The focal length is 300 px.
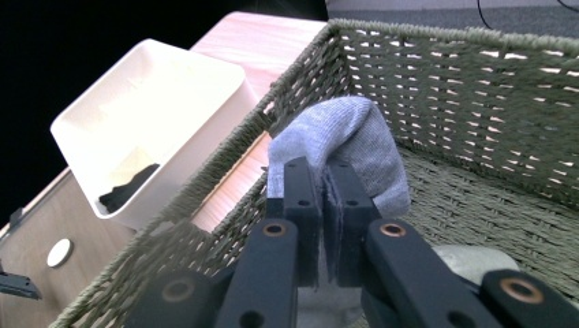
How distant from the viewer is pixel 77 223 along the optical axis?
40.3cm

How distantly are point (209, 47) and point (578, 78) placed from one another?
1.709ft

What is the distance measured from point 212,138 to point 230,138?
114 millimetres

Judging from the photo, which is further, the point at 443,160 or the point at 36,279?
the point at 36,279

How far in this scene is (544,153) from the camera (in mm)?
179

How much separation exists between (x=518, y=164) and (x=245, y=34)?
449 mm

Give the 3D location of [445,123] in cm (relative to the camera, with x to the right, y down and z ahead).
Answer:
(11.5, -2.9, 21.6)

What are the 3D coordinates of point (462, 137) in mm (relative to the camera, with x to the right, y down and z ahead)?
(127, -19, 215)

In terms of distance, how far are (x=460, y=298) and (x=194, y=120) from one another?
1.341ft

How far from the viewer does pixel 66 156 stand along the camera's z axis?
13.83 inches

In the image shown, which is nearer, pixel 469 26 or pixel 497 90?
pixel 497 90

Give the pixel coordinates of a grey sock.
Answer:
[355, 137]

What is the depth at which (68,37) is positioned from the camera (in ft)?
3.377

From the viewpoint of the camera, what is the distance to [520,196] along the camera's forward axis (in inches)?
8.10

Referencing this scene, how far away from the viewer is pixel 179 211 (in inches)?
7.09

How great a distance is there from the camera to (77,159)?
365 millimetres

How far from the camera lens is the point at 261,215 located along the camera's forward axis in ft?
0.778

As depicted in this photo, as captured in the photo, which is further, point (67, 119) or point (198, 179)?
point (67, 119)
